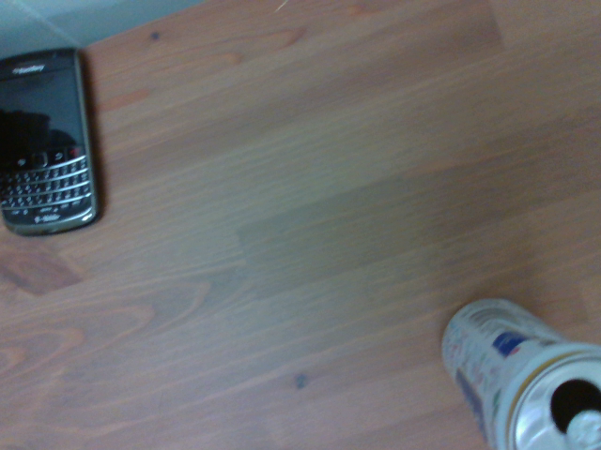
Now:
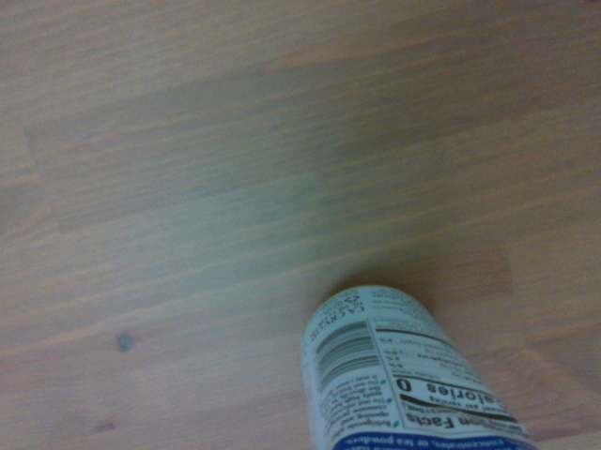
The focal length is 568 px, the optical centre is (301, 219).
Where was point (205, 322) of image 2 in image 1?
[363, 360]
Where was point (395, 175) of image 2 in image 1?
[496, 242]
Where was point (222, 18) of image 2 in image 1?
[370, 145]
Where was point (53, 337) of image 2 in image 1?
[250, 380]
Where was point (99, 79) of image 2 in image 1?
[287, 190]
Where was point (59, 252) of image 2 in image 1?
[256, 314]
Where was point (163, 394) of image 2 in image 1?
[334, 420]
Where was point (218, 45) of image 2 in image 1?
[368, 163]
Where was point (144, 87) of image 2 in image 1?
[318, 193]
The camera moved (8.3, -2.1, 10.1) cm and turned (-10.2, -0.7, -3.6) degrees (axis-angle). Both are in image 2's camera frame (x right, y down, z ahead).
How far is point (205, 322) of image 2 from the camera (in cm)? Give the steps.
In image 1: (363, 360)
Lens distortion: small
With the camera's turn undone = (363, 360) rotated by (10.2, 0.7, 3.6) degrees = (363, 260)
Disparity in x = 363 - 205 = 158 px
Pixels from centre = 363 - 301 = 62 px
Depth = (focal length · move right - pixels from centre · move ahead) / disparity = (568 · 8.3 - 62 · 10.1) / 158 = (4714.4 - 626.2) / 158 = 4088.2 / 158 = 25.9 cm
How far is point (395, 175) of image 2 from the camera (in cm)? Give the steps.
In image 1: (496, 242)
Lens distortion: small
With the camera's turn undone = (496, 242) rotated by (10.2, 0.7, 3.6) degrees = (507, 153)
Disparity in x = 507 - 395 = 112 px
Pixels from centre = 507 - 301 = 206 px
Depth = (focal length · move right - pixels from centre · move ahead) / disparity = (568 · 8.3 - 206 · 10.1) / 112 = (4714.4 - 2080.6) / 112 = 2633.8 / 112 = 23.5 cm
